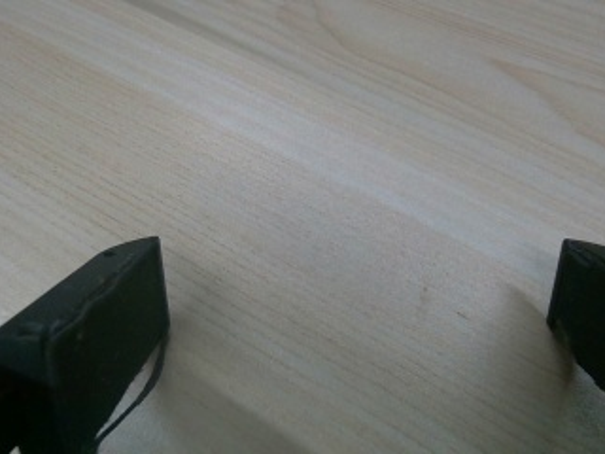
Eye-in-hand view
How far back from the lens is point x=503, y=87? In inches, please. 5.4 in from the camera.
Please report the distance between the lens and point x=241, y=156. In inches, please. 5.1 in.
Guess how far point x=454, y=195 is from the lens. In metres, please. About 0.119 m.
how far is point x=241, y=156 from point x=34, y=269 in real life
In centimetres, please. Roughly 6.5 cm in a straight line.
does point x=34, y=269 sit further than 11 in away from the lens no
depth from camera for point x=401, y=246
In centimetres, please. The depth is 11.3 cm.
